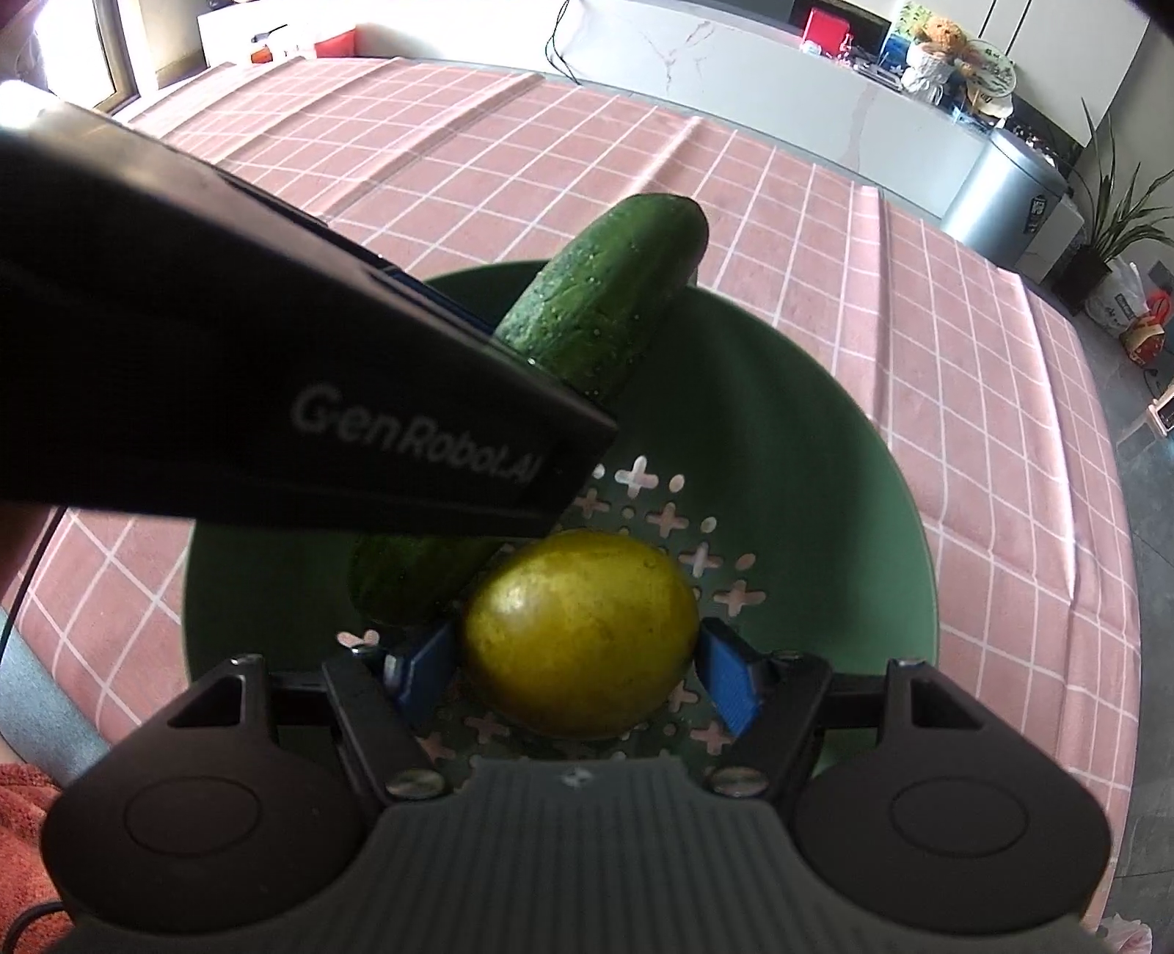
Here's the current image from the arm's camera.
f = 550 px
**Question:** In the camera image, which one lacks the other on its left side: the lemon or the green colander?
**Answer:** the lemon

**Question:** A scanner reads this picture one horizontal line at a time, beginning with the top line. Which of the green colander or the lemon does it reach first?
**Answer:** the green colander

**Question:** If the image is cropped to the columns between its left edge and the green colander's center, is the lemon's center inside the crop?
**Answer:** yes

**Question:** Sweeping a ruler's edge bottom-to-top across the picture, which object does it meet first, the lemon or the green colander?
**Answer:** the lemon

